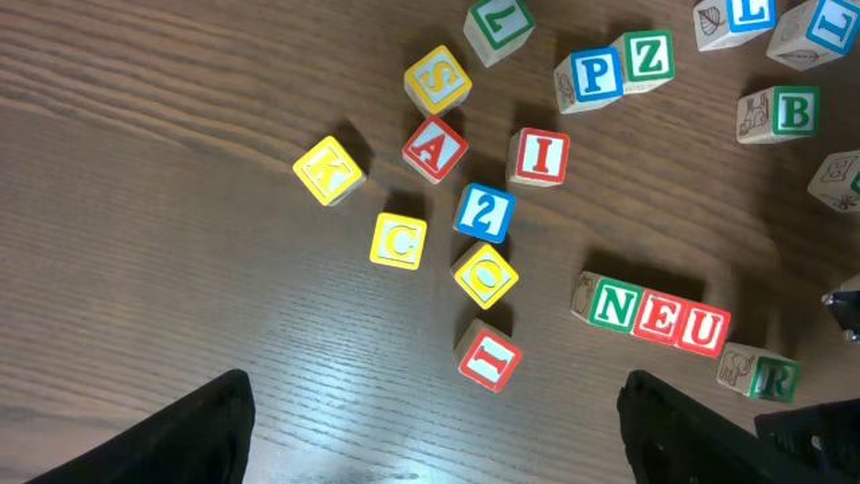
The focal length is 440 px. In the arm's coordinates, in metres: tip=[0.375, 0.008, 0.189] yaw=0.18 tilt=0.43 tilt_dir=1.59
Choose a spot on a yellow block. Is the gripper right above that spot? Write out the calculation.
Yellow block: at (329, 174)
Where the gripper would land: (409, 283)
Offset right in the image ≈ -0.048 m
Offset up in the image ≈ 0.068 m
Image right, in the arm's axes = (cos(yaw), sin(yaw)) = (cos(0.18), sin(0.18)) = (0.984, 0.179)
Image up, in the arm's axes = (-sin(yaw), cos(yaw)) = (-0.179, 0.984)
Move = offset right · image right + offset up · image up = -0.048 · (0.984, 0.179) + 0.068 · (-0.179, 0.984) = (-0.059, 0.058) m
Target = tip + move = (0.375, 0.008) + (-0.059, 0.058) = (0.316, 0.066) m
Length of the move = √((-0.059)² + 0.058²) = 0.083 m
Lined up (within 0.02 m)? 0.083 ≥ 0.02, so no
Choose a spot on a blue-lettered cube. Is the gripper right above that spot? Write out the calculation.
Blue-lettered cube: at (589, 74)
Where the gripper would land: (409, 283)
Offset right in the image ≈ 0.105 m
Offset up in the image ≈ 0.129 m
Image right, in the arm's axes = (cos(yaw), sin(yaw)) = (cos(0.18), sin(0.18)) = (0.984, 0.179)
Image up, in the arm's axes = (-sin(yaw), cos(yaw)) = (-0.179, 0.984)
Move = offset right · image right + offset up · image up = 0.105 · (0.984, 0.179) + 0.129 · (-0.179, 0.984) = (0.080, 0.146) m
Target = tip + move = (0.375, 0.008) + (0.080, 0.146) = (0.455, 0.154) m
Length of the move = √(0.080² + 0.146²) = 0.166 m
Lined up (within 0.02 m)? 0.166 ≥ 0.02, so no
